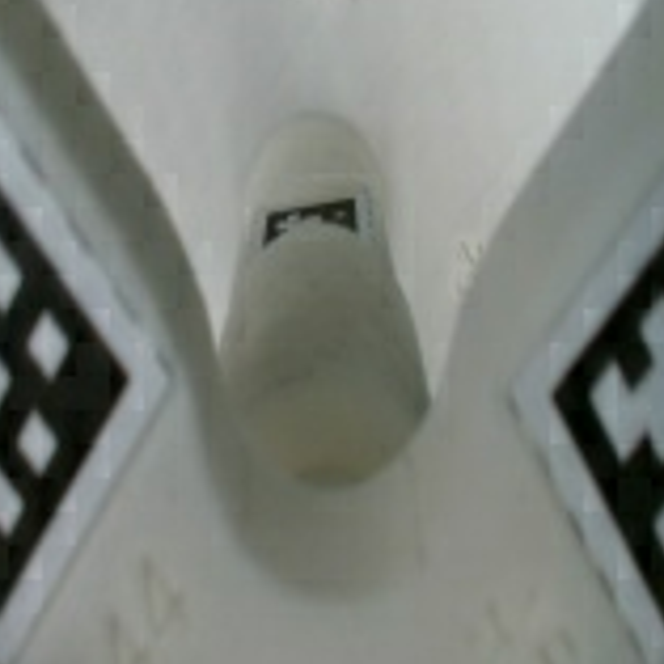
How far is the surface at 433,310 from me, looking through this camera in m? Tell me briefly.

Approximately 0.195 m.

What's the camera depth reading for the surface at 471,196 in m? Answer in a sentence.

It's 0.188 m away.

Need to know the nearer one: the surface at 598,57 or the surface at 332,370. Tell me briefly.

The surface at 332,370, I think.

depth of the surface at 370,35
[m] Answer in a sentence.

That's 0.178 m.

